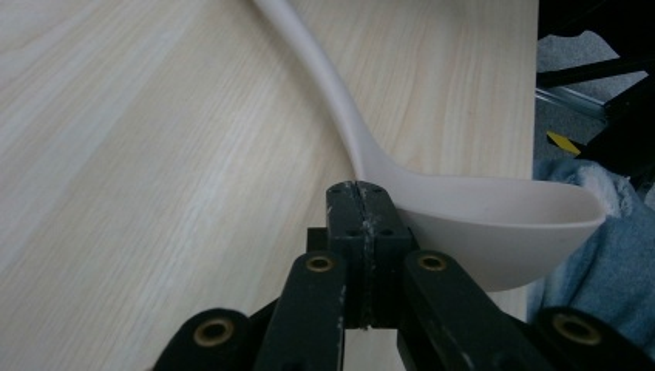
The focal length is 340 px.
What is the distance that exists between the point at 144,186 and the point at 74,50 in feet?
0.26

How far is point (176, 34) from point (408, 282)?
0.542 feet

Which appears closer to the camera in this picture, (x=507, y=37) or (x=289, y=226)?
(x=289, y=226)

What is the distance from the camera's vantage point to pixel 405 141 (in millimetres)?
169

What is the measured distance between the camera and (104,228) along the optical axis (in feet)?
0.41

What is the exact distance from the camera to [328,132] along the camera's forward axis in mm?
162

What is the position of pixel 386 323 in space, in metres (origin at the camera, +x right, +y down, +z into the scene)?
(0.014, 0.033, 0.081)

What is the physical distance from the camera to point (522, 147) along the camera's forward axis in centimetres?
18.3

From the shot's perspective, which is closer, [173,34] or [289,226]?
[289,226]

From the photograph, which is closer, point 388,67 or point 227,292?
point 227,292

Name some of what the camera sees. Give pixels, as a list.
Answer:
- ladle (493, 224)

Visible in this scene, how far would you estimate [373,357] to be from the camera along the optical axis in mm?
118

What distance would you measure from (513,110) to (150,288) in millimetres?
204

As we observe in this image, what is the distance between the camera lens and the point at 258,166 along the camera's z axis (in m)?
0.15

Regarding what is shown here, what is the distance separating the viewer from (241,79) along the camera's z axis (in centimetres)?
16.4

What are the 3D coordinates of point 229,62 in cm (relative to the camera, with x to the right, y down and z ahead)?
(-4.9, -6.1, 16.7)

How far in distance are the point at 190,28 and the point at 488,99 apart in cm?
16.8

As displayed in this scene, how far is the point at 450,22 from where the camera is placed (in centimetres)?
21.5
